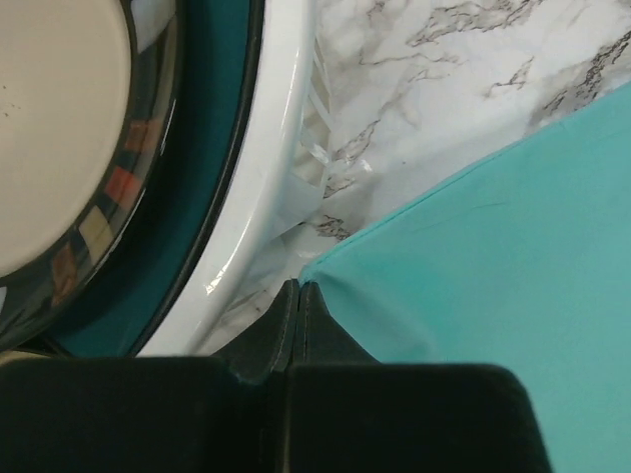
distance from camera to the point at <302, 188> in mm? Tell me briefly. 198 millimetres from the camera.
I need to know: is the point at <106, 303> over 200 millimetres from the camera? No
What depth would a depth sensor at the camera report for the point at <37, 101> in mm? Tell me briefly. Around 176 millimetres.
How far is the point at <393, 138> from where the picture was taken in mm? Answer in a sentence. I'd estimate 250 millimetres.
Any idea how far the point at <106, 303> is from the point at <47, 91> in mm? Answer in a sentence. My estimate is 102 millimetres.
